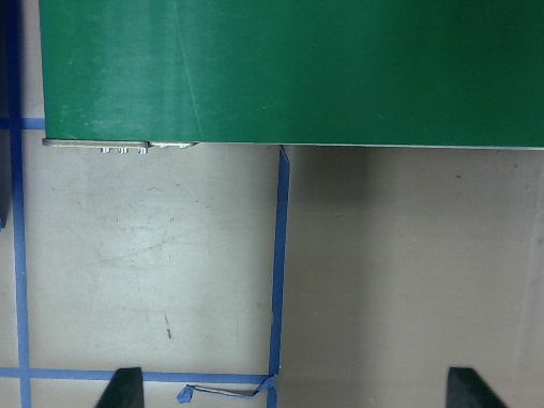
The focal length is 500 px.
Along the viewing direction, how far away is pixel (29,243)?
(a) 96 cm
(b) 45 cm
b
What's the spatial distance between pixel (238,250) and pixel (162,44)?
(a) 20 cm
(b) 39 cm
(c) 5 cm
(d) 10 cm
a
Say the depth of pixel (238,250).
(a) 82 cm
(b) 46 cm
b
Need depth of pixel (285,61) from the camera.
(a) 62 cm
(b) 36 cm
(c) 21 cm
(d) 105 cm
b
